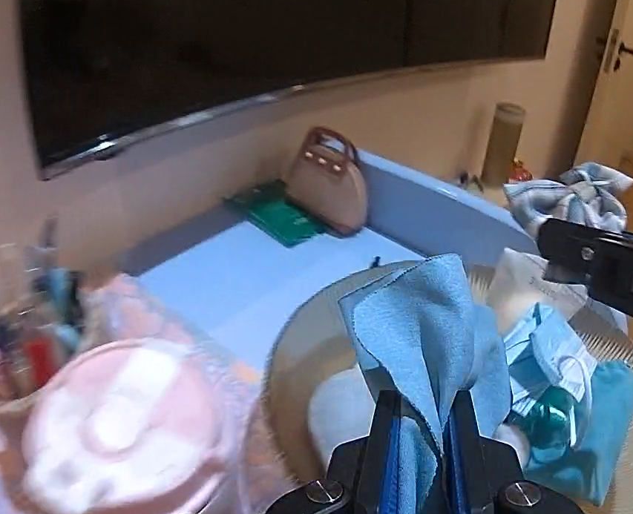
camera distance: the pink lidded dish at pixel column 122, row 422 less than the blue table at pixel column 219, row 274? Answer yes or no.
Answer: Yes.
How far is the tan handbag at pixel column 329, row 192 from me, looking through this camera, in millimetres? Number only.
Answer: 521
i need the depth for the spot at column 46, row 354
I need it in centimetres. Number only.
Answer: 18.9
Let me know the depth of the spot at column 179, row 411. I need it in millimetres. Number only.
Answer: 159
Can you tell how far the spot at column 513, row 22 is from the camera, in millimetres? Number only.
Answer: 688
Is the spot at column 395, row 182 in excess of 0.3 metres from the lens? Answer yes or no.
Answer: Yes.
